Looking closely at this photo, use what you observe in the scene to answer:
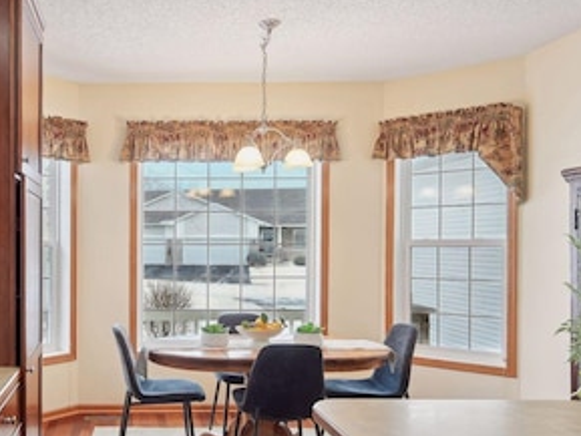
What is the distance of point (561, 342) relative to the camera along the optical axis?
4.21 meters

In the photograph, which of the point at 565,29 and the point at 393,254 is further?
the point at 393,254

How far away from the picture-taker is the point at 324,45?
14.8 ft

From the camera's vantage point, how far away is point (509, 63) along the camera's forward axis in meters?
4.88

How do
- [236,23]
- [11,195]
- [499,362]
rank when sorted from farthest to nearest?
[499,362], [236,23], [11,195]

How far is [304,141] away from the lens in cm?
539

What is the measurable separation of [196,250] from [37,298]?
8.27ft

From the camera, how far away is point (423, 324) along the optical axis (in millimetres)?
5319

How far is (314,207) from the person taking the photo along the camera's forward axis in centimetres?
555

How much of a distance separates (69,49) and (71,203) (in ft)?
4.17

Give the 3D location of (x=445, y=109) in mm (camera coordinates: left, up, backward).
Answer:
(-1124, 783, -5147)

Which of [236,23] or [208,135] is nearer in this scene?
[236,23]

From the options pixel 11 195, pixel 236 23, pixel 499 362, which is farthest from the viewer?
pixel 499 362

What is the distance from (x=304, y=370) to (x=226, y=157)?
2.35m

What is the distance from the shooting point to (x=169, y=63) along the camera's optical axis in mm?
4894

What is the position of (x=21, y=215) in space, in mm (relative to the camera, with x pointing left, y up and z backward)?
(1038, 6, -2651)

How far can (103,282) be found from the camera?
5.35 meters

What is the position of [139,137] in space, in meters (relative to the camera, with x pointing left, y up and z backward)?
(1.16, 0.61, -5.33)

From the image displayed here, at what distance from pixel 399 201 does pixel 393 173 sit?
223mm

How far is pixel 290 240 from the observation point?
557cm

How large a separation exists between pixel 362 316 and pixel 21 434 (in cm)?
323

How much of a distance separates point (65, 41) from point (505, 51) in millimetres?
2847

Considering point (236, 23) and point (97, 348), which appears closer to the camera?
point (236, 23)
